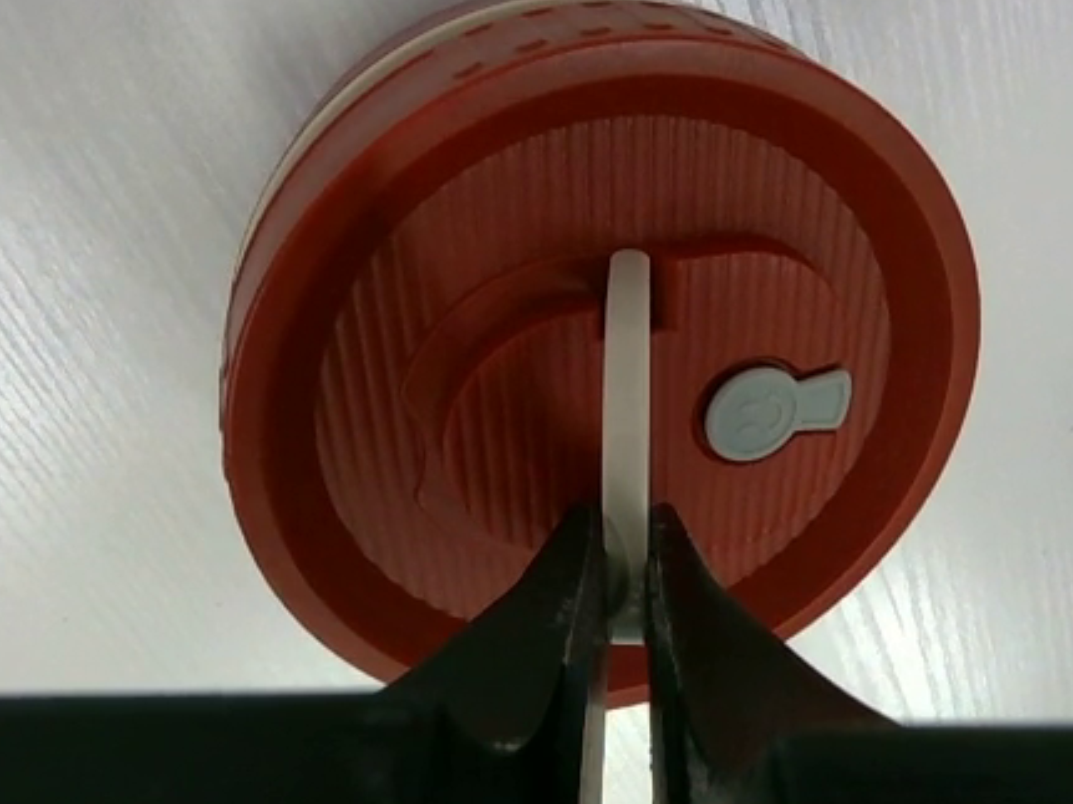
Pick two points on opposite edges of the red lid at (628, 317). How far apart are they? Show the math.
Physical size ≈ 10.6 cm
Edges: (227, 362), (974, 279)
Size in the image = sqrt((974 - 227)^2 + (362 - 279)^2) = 752 px
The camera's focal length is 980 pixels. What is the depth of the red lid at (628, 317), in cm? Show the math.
Distance = focal length * physical size / size in the image = 980 * 10.6 / 752 = 13.8 cm
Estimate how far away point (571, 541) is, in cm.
12.2
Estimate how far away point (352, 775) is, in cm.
3.3
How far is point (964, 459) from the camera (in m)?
0.246
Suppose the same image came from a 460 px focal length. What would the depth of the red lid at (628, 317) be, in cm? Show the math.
Distance = focal length * physical size / size in the image = 460 * 10.6 / 752 = 6.5 cm
